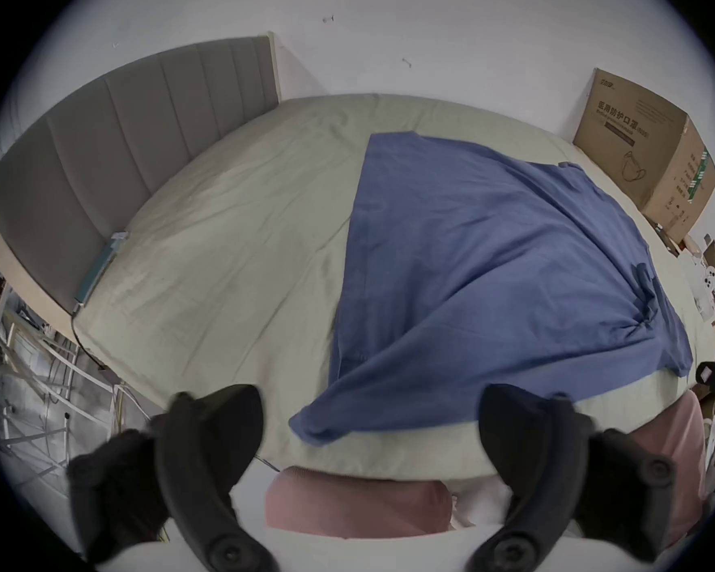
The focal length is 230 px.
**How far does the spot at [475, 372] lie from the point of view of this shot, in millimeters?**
Around 150 mm.

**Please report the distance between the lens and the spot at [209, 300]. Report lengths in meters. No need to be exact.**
Around 0.20 m.

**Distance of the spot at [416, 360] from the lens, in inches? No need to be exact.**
Around 6 in.

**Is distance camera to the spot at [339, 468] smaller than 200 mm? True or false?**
True.

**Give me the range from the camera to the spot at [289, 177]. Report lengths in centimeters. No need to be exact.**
Around 32 cm.

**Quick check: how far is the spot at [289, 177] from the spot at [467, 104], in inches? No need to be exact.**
Around 38 in.

